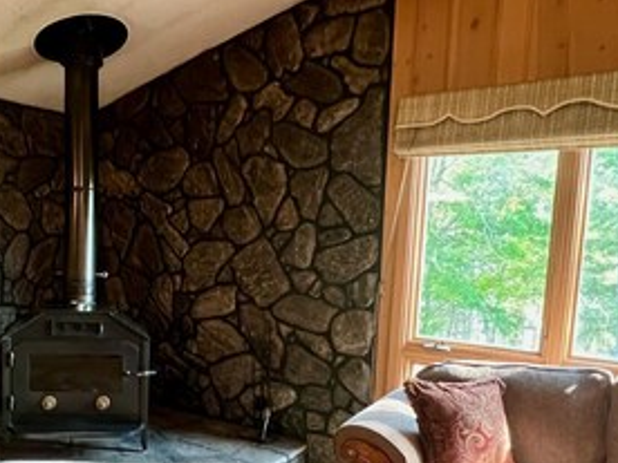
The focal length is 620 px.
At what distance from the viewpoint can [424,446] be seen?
8.01ft

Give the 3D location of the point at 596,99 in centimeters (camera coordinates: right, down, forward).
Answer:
(114, -53, 310)

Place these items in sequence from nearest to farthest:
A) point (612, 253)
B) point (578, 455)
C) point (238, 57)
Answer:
point (578, 455) → point (612, 253) → point (238, 57)

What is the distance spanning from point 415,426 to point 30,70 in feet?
9.11

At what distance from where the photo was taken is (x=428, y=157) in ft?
11.5

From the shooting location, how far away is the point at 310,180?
3666 millimetres

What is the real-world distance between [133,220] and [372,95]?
1.75 meters

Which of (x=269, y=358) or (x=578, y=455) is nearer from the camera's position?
(x=578, y=455)

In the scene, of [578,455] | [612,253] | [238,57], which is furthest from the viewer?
[238,57]

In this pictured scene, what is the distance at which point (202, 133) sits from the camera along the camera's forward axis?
3949mm

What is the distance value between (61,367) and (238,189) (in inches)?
60.4

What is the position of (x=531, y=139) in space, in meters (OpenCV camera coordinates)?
(0.93, -0.39, 3.21)

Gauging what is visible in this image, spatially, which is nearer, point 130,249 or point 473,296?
point 473,296

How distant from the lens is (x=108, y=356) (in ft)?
10.0

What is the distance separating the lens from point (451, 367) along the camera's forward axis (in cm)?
289

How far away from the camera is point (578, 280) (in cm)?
325

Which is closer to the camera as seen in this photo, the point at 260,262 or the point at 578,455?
the point at 578,455

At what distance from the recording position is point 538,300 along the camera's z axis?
331 centimetres

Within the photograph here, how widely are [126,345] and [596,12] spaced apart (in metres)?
2.59

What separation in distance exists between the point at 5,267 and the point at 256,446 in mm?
1973

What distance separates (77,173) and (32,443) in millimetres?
1510

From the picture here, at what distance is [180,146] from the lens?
4.02 m

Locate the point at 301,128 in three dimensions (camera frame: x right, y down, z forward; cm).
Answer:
(-9, -57, 370)
